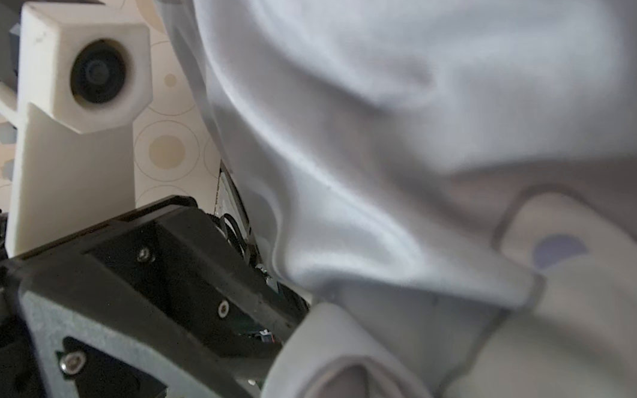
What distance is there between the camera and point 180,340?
0.108m

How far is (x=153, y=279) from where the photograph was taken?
154 mm

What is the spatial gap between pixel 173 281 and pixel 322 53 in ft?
0.379

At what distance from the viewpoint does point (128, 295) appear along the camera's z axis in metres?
0.117

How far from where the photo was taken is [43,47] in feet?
0.346

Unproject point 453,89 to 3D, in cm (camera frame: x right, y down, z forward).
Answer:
(2.1, -1.7, 7.0)

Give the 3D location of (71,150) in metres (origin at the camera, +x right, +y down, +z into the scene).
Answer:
(-0.086, -0.016, 0.130)

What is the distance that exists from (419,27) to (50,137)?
0.388ft

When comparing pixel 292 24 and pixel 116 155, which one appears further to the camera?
pixel 116 155

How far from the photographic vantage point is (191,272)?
15.0 cm

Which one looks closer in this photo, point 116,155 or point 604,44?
point 604,44

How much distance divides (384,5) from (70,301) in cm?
11.0

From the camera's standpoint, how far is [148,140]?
59.0cm

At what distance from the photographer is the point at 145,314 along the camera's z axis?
11.3 cm

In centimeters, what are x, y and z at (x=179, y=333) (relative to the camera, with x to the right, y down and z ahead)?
(-4.0, 3.6, 11.0)

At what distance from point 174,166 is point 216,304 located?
0.518 meters

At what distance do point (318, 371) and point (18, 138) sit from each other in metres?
0.115

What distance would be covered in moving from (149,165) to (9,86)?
0.517 m

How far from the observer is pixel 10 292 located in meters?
0.118

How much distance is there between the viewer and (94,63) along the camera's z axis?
0.382 feet
